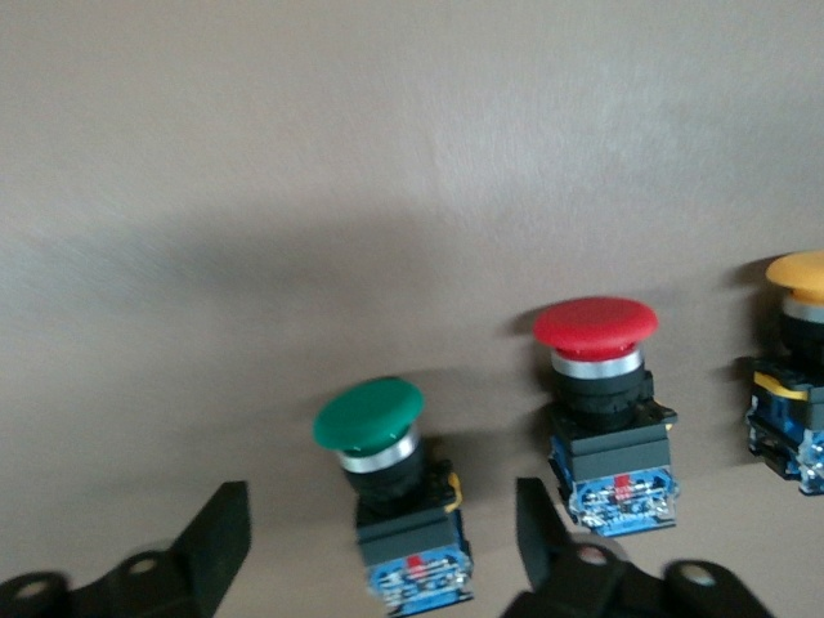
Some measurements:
Which is the shorter reach from the fingertips, the red-capped button located at x=596, y=327 or the green-capped button located at x=368, y=415?
Answer: Looking at the red-capped button located at x=596, y=327 and the green-capped button located at x=368, y=415, the one closer to the robot's fingers is the green-capped button.
